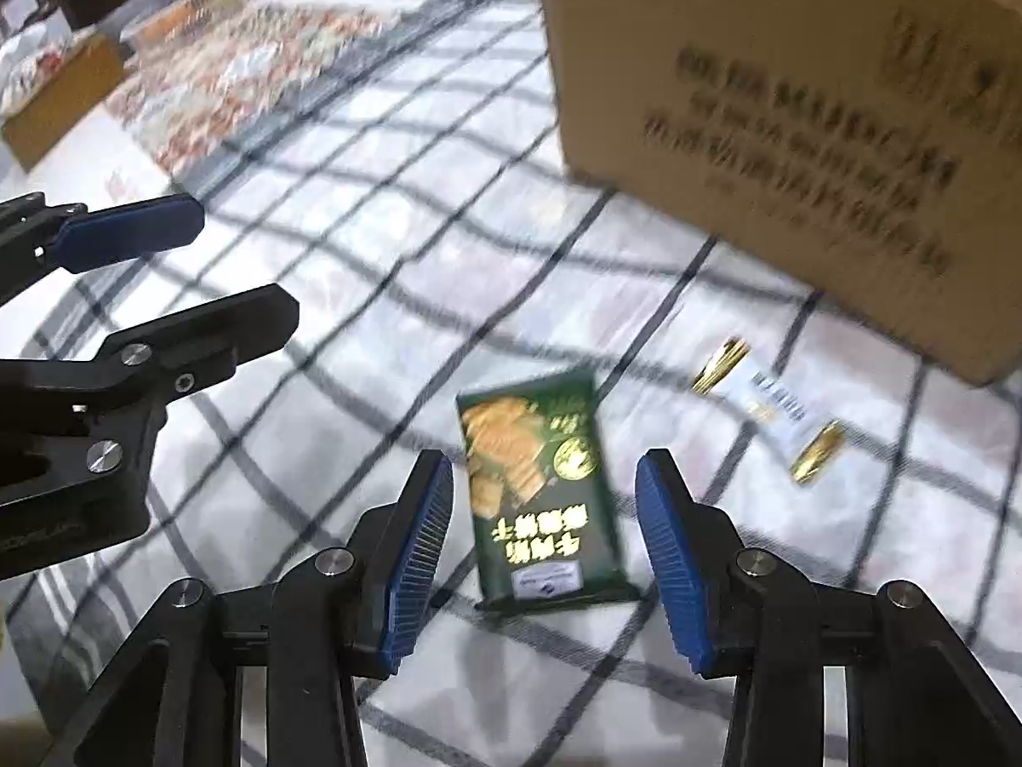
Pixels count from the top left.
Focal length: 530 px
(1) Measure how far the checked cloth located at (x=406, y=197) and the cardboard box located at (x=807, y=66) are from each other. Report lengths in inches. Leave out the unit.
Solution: 8.3
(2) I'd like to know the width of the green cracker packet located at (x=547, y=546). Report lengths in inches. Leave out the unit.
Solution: 1.8
